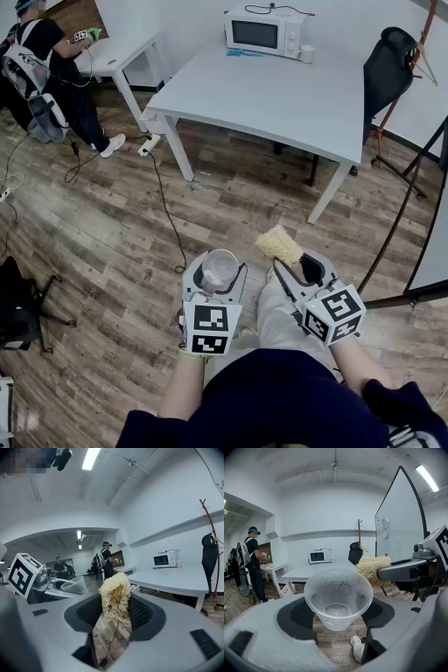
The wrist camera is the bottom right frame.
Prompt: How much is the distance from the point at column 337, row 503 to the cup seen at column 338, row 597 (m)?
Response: 1.99

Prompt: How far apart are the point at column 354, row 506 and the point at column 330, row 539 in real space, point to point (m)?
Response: 1.10

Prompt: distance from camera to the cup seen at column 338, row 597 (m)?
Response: 0.11

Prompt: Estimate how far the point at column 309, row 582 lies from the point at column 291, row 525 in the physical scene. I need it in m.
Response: 2.01

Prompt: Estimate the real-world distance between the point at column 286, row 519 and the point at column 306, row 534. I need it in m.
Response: 0.72

